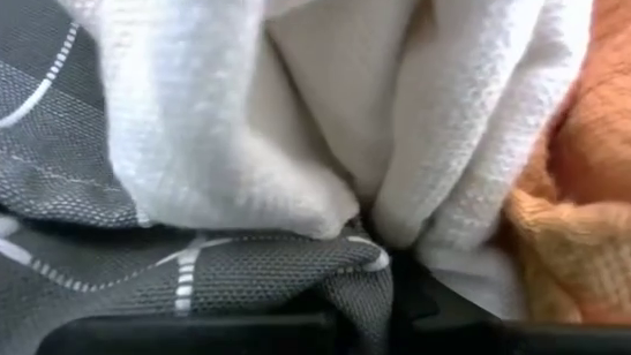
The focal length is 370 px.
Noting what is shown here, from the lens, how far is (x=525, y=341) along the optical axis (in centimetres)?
3.4

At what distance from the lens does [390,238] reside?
8.9 cm

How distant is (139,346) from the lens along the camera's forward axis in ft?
0.114

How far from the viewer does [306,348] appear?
3.5 centimetres

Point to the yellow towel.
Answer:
(598, 142)

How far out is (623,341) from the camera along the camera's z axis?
1.36 inches

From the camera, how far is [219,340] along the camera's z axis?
1.36 inches

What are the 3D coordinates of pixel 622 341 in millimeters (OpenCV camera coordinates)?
(28, 15, 34)

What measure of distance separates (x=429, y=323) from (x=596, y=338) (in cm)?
2.4

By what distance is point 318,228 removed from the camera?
76 millimetres

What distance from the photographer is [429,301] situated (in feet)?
0.209

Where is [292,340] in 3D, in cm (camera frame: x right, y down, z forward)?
(-0.2, 1.5, 3.5)

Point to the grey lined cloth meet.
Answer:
(321, 264)
